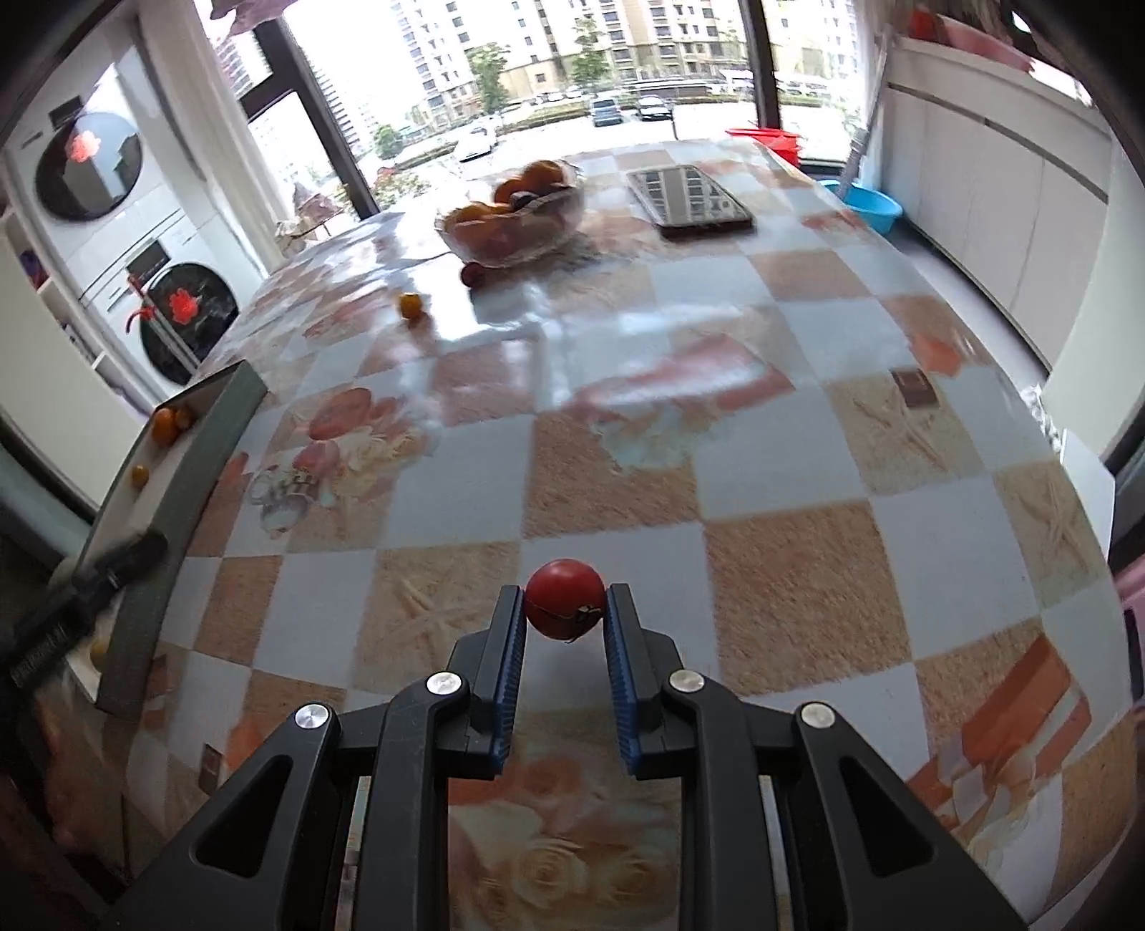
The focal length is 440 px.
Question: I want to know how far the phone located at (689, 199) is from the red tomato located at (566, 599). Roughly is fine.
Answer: roughly 334 millimeters

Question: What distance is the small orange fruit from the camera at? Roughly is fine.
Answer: It's 281 millimeters away.

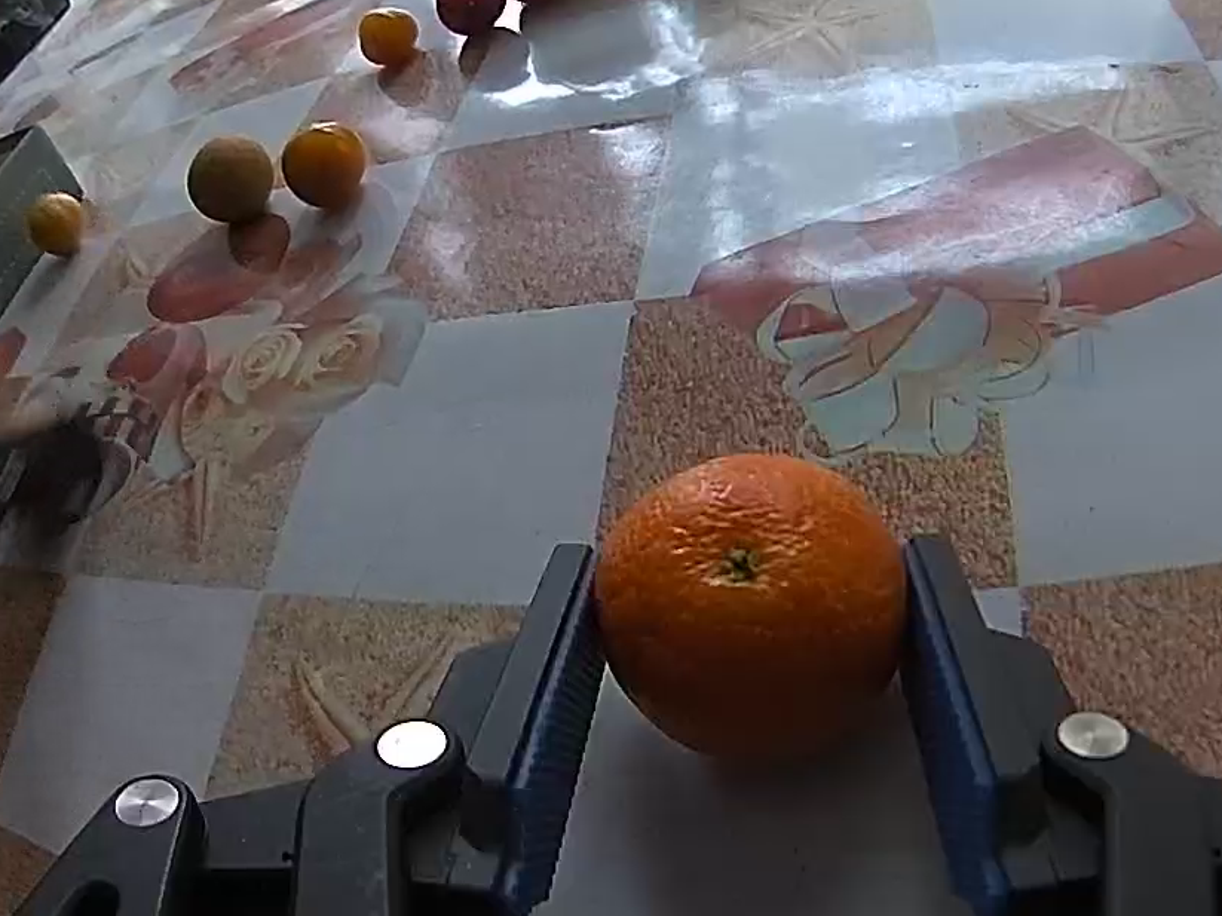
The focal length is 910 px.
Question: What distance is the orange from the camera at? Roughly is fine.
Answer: It's 97 millimeters away.

